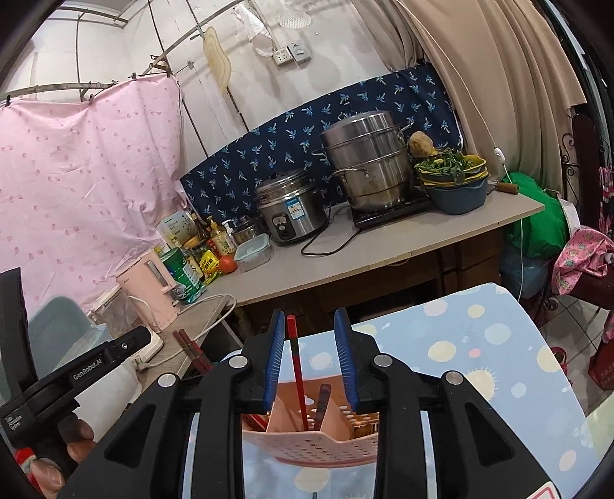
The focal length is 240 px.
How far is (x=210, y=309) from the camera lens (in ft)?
2.218

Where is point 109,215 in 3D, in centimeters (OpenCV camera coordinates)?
(-79.4, -17.0, 69.2)

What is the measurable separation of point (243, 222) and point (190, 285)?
42.9 cm

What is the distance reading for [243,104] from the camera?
3.404ft

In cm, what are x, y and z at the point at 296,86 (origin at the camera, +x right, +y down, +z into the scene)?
(-6.0, -86.7, 97.6)

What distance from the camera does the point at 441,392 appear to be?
61 millimetres

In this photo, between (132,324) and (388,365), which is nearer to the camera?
(388,365)

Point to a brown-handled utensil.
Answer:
(321, 402)

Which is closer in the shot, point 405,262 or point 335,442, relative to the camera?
point 335,442

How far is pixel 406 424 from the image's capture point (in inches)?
1.89

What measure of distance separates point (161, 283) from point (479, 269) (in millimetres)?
1116

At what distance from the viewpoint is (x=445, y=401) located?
0.056 m

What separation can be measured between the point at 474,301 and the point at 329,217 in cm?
76.4

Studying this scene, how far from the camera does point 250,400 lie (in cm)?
6.3

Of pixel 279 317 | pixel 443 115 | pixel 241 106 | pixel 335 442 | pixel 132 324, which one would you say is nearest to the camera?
pixel 279 317

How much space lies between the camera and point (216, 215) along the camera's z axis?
1.260 m

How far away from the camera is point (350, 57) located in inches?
34.35

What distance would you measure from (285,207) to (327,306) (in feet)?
1.278
